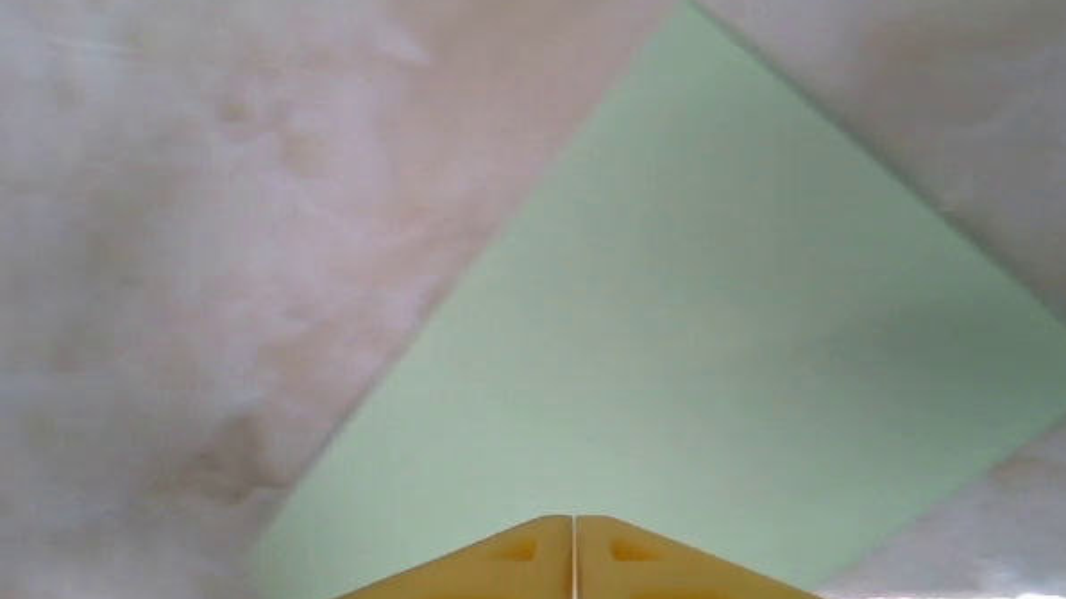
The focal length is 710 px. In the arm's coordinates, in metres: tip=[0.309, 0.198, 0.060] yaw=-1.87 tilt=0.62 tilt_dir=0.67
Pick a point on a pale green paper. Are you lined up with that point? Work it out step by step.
Pale green paper: pixel (721, 342)
Spot straight below the gripper: (714, 433)
Error right in the image ~ 0.002 m
Error up in the image ~ 0.018 m
Image right, in the arm's axes = (cos(yaw), sin(yaw)) = (cos(-1.87), sin(-1.87)) = (-0.295, -0.956)
Image up, in the arm's axes = (-sin(yaw), cos(yaw)) = (0.956, -0.295)
Move = error right * image right + error up * image up = 0.002 * (-0.295, -0.956) + 0.018 * (0.956, -0.295) = (0.017, -0.007) m
Goal = tip + move = (0.309, 0.198) + (0.017, -0.007) = (0.326, 0.191) m
Distance to move = sqrt(0.017**2 + (-0.007)**2) = 0.018 m
Lined up (within 0.02 m)? 0.018 < 0.02, so yes
